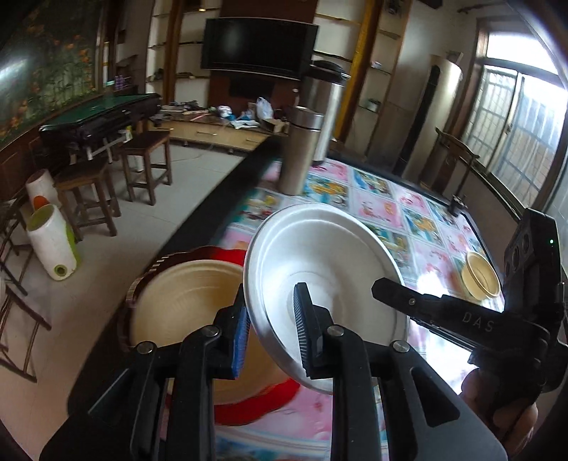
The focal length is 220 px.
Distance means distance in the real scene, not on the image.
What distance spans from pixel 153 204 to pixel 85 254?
2.111 ft

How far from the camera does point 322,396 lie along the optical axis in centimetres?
19.2

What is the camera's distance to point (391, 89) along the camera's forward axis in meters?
1.70

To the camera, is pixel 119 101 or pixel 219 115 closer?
pixel 119 101

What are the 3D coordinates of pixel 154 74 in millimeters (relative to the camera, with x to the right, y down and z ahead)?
(-1585, -2119, 2039)

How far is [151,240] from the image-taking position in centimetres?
122.5

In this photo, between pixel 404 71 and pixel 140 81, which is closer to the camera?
pixel 404 71

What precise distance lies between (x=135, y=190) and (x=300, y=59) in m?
2.02

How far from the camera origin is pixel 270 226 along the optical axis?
0.433 ft

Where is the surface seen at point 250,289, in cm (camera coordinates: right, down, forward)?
(-1.1, 2.9, 10.8)

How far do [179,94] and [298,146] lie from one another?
111.68 inches

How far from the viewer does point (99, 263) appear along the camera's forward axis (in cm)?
100.9

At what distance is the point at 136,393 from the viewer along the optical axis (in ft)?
0.14

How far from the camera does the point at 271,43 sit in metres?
1.65

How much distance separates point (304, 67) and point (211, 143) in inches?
51.60

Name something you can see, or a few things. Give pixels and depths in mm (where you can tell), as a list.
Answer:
- white bowl (330, 255): 168 mm
- cream bowl (188, 301): 213 mm
- ribbed bowl (480, 280)
- worktop (401, 202): 567 mm

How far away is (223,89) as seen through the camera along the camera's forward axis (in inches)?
86.10

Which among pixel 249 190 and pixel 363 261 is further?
pixel 249 190
